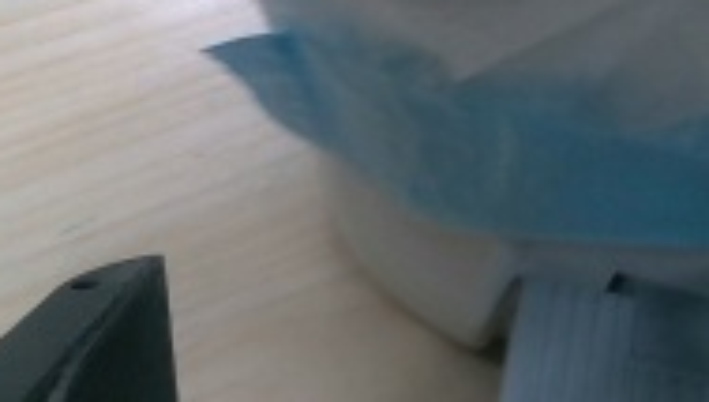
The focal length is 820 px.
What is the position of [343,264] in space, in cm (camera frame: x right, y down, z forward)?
(-0.2, 1.3, 16.7)

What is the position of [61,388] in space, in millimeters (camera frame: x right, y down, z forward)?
(-27, 17, 74)

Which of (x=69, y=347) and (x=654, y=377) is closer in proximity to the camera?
(x=69, y=347)

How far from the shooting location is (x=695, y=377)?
0.343 feet

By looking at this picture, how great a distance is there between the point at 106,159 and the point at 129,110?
1.4 cm

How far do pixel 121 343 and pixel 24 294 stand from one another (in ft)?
0.270

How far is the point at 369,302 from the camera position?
0.162 meters

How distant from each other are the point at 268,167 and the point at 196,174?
0.050ft

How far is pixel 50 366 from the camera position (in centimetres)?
7.5

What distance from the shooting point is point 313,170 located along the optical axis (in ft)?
0.588

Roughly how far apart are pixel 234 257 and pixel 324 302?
0.021m

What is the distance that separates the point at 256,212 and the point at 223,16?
6.0 centimetres

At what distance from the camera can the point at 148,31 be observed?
0.203 metres

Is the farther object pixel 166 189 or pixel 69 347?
pixel 166 189

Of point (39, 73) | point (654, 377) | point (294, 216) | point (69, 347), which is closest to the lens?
point (69, 347)

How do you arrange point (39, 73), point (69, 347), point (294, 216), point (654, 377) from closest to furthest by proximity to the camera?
point (69, 347), point (654, 377), point (294, 216), point (39, 73)

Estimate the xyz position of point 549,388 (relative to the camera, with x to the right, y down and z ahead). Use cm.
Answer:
(2.5, 2.4, 10.3)

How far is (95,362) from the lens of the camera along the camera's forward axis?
0.081 meters

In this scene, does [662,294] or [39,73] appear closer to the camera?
[662,294]

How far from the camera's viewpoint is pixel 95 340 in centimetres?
8.1

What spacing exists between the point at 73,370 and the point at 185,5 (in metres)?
0.148

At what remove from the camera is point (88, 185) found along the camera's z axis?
0.572ft

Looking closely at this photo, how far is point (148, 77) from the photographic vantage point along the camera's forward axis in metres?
0.193
